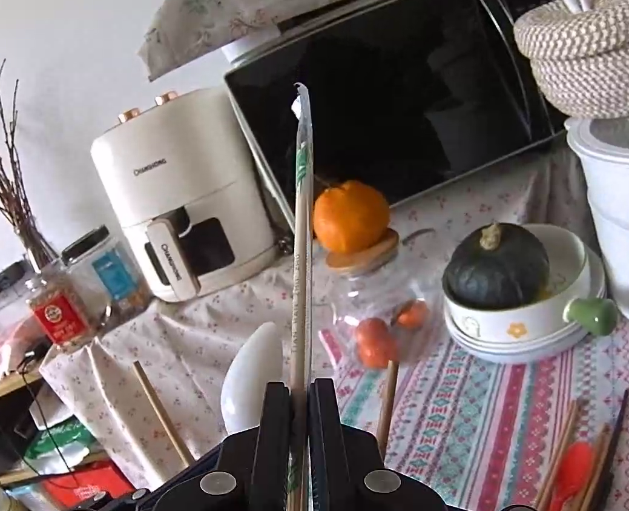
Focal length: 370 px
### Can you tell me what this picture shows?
A gripper holds a thin wrapped stick in front of a cloth-covered table with a white air fryer, a glass jar, bowls and various kitchen items.

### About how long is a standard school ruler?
About 30 centimetres

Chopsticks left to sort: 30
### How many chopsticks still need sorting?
There are 30 chopsticks left to sort.

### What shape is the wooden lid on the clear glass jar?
Round and flat

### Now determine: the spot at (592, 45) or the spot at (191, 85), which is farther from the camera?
That would be the spot at (191, 85).

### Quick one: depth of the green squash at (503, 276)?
I'd say 378 mm.

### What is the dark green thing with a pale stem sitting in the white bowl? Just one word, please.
Squash

